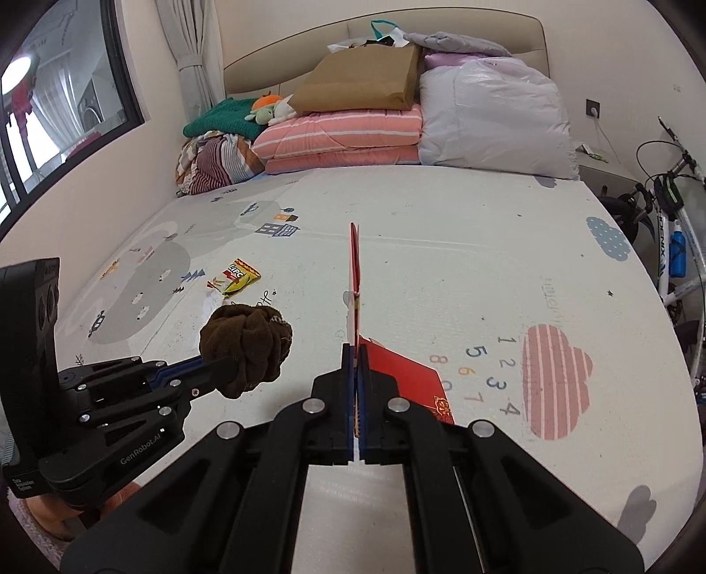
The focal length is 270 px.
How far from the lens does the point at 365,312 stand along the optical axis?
0.387 m

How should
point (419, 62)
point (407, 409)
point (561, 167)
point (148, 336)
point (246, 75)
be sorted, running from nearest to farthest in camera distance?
point (407, 409) → point (148, 336) → point (561, 167) → point (419, 62) → point (246, 75)

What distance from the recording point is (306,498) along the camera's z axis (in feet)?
0.694

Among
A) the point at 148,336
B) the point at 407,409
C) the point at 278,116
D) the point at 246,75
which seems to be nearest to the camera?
the point at 407,409

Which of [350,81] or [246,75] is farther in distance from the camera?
[246,75]

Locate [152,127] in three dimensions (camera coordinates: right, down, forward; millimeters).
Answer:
(-1013, -791, 916)

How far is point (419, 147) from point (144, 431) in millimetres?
840

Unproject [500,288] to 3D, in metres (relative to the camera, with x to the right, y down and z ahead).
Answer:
(0.224, 0.005, 0.369)

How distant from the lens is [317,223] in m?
0.585

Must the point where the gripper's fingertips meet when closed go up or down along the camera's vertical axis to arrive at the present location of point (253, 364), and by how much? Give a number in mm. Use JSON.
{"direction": "down", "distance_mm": 21}

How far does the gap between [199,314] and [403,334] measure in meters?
0.346

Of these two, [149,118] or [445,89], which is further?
[149,118]

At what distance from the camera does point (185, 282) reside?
19.59 inches

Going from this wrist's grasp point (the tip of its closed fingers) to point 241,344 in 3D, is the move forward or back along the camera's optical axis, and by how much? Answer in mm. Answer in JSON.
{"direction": "forward", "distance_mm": 44}

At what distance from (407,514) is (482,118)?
823 millimetres

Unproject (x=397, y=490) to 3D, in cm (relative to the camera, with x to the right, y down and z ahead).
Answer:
(4.3, 20.0, 20.5)

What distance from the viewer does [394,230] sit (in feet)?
1.704

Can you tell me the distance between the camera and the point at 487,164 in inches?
25.56

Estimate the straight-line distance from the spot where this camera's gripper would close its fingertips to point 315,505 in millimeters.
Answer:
204

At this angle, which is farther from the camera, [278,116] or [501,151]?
[278,116]

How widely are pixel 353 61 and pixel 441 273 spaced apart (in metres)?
0.817

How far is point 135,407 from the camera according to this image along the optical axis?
0.090 m

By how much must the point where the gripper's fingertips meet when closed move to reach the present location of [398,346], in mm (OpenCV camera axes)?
(57, 42, 206)

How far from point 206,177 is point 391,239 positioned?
95.1 cm

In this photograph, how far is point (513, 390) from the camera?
0.255m

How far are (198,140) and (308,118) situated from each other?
23.31 inches

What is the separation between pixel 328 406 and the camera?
0.082 m
